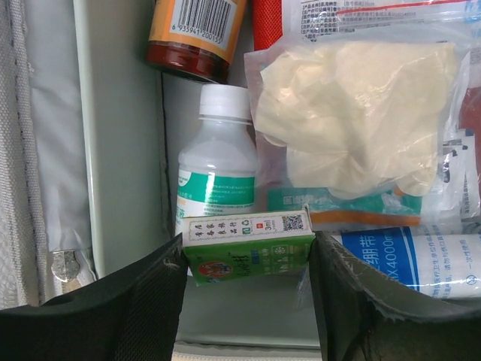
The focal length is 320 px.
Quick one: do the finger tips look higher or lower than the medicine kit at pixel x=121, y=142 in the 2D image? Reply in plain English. In the 2D image, the finger tips appear lower than the medicine kit at pixel x=121, y=142.
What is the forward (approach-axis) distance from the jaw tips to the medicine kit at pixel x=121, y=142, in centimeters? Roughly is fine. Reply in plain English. The forward offset of the medicine kit at pixel x=121, y=142 from the gripper's fingertips along the tool axis is 4 cm.
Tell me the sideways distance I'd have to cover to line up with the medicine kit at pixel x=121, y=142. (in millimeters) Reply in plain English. For the fingers to line up with the medicine kit at pixel x=121, y=142, the hand should shift 64 mm to the left.
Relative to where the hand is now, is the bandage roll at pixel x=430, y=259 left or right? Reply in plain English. Compared with the jaws, the bandage roll at pixel x=430, y=259 is off to the right.
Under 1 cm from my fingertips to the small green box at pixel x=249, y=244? No
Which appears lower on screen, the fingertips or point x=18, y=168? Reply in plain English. The fingertips are lower in the picture.
